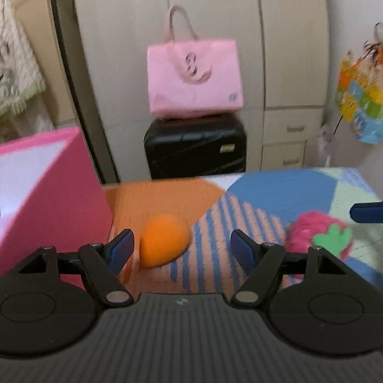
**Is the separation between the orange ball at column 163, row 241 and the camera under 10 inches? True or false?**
true

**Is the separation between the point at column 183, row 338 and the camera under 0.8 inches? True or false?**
false

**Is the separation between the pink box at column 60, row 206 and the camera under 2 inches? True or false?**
false

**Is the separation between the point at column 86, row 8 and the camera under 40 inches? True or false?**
true

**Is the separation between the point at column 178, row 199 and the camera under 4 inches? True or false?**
false

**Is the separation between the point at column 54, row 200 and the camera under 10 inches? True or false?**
true

